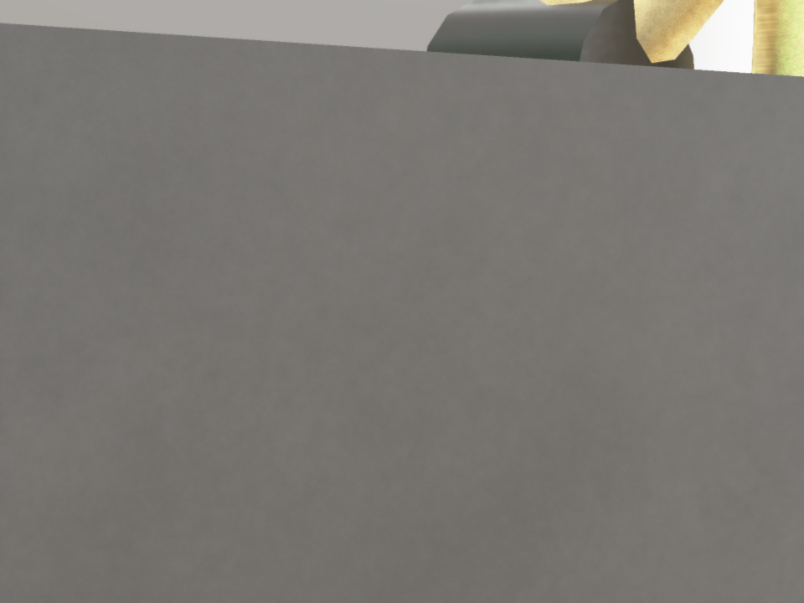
Of the pair the spot at (562, 469) and the spot at (103, 239), the one farther out is the spot at (562, 469).
The picture puts the spot at (785, 27) at a depth of eighty-seven centimetres.
From the viewpoint of this photo, the spot at (578, 4) is eighty-seven centimetres away.
